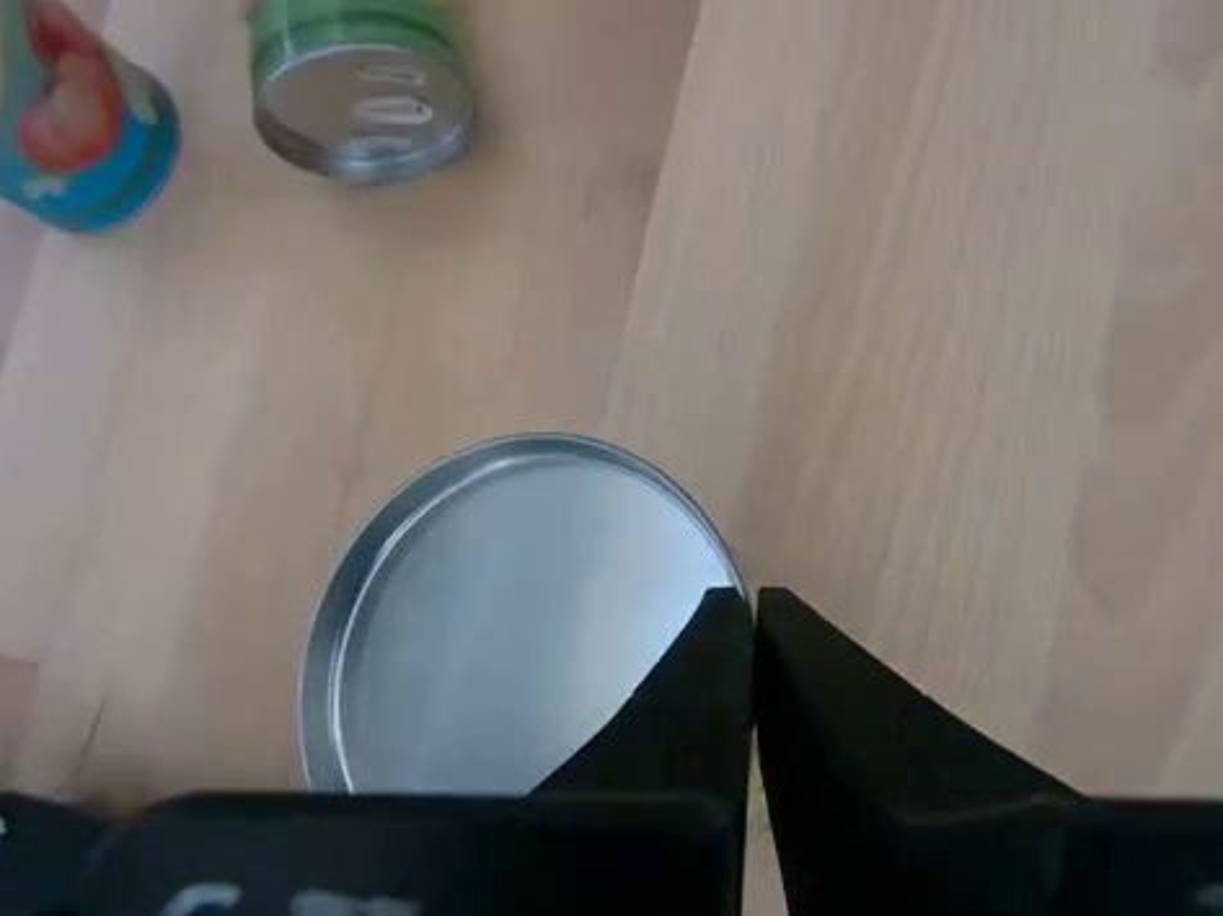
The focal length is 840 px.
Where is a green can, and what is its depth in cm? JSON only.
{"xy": [363, 94], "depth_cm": 26.1}
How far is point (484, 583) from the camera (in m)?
0.13
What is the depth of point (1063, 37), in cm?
23.0
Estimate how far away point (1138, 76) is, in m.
0.23
